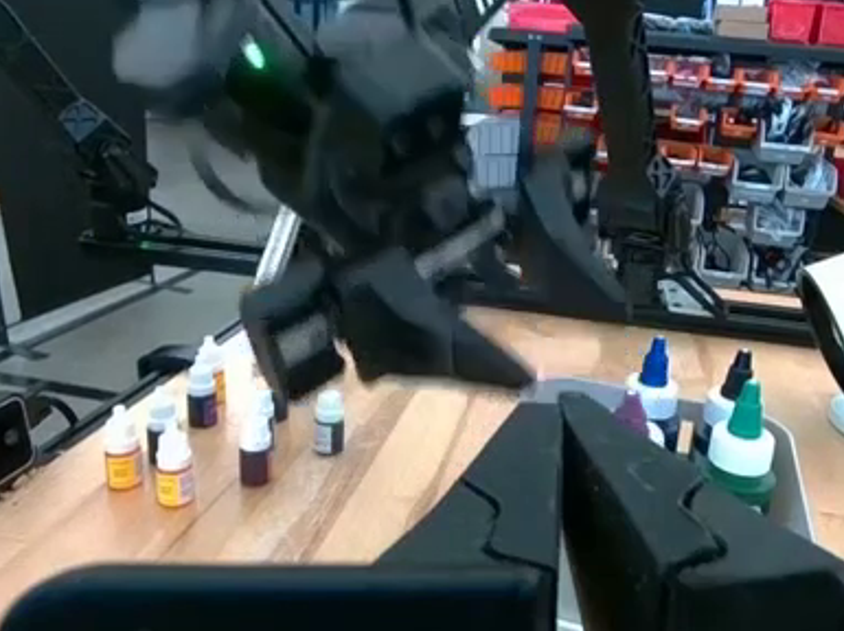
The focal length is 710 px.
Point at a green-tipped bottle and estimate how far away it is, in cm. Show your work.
Pixel: (739, 443)
Edges: (709, 448), (774, 448)
Apparent size = 774 - 709 = 65 px
Real size: about 2.8 cm
Depth = focal length * real size / apparent size = 710 * 2.8 / 65 = 30.6 cm
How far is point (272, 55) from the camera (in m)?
0.292
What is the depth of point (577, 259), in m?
0.292
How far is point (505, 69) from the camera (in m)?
2.592
